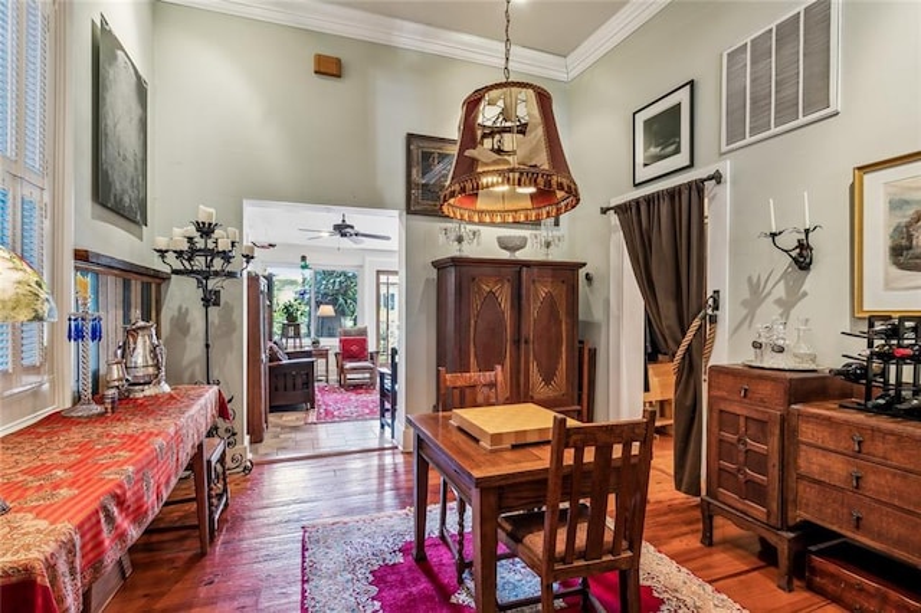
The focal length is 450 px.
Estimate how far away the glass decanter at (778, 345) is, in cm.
238.9
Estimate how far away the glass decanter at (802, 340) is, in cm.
237.3
